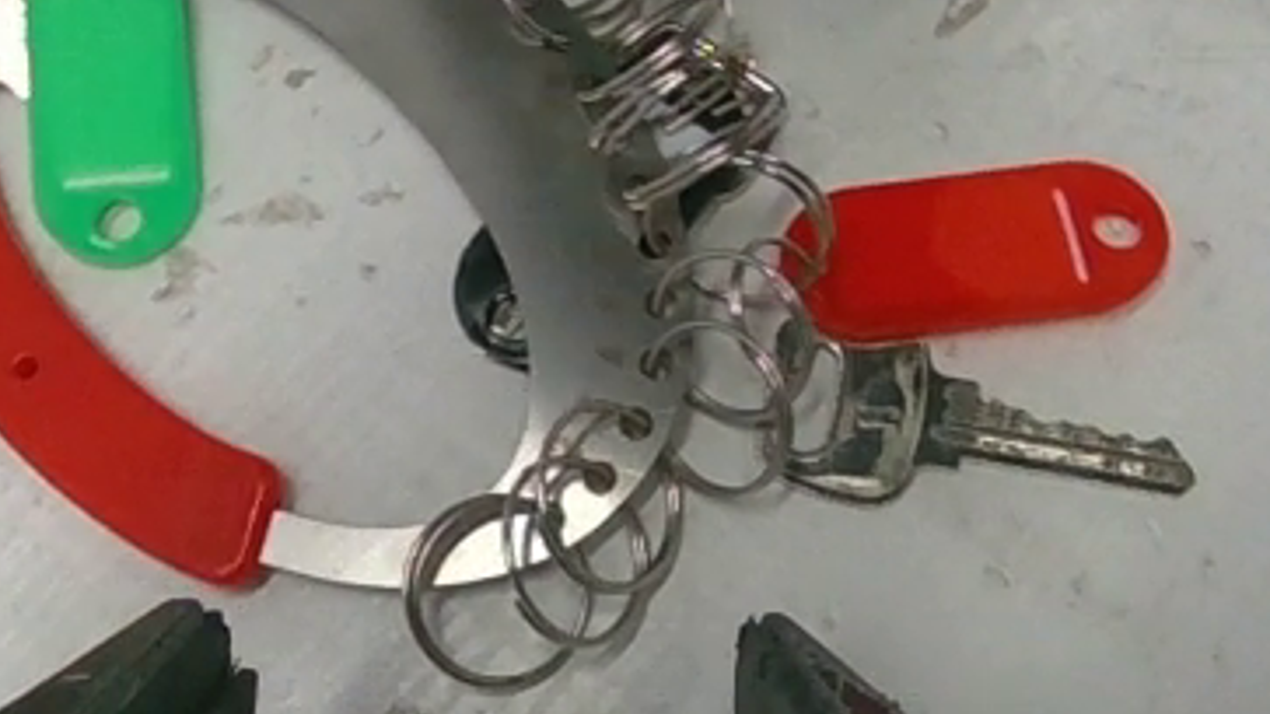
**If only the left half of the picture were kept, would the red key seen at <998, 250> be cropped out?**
Yes.

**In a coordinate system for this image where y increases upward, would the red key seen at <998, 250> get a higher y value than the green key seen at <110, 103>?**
No.

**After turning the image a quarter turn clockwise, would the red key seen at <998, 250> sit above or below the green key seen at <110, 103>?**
Below.

